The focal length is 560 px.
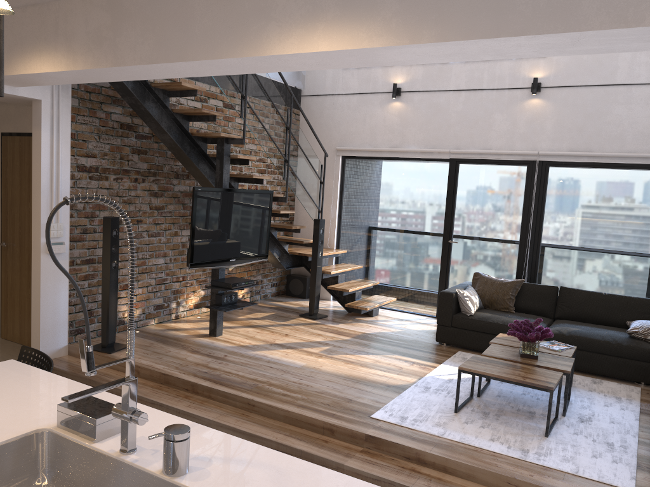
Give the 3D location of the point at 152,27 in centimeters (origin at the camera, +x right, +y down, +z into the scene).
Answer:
(-99, -129, 322)

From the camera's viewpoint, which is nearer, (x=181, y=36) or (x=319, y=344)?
(x=181, y=36)

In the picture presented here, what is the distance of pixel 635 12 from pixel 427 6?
0.80 metres

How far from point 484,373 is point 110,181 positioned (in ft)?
12.4

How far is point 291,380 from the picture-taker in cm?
459

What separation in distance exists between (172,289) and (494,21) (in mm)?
4816

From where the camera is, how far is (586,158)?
6223 millimetres

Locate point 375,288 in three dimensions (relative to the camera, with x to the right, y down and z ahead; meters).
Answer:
(0.69, 0.50, 7.71)

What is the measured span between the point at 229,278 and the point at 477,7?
396cm

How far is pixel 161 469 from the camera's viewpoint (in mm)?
1683

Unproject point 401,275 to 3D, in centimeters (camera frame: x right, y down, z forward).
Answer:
(102, 31, 750)

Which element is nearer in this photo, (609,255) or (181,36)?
(181,36)

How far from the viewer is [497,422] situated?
3.98m

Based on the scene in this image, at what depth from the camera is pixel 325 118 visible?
7.84 m

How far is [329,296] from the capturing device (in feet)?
26.2

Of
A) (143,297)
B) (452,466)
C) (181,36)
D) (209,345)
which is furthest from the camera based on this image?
(143,297)

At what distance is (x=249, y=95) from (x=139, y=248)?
1.92 meters

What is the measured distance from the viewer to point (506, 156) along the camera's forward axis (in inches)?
262

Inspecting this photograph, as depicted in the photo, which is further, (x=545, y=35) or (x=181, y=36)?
(x=181, y=36)

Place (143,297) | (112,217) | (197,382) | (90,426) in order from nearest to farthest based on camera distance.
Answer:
(90,426) < (197,382) < (112,217) < (143,297)

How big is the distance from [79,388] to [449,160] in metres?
5.68

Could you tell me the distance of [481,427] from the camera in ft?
12.8

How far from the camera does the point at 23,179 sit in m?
5.54
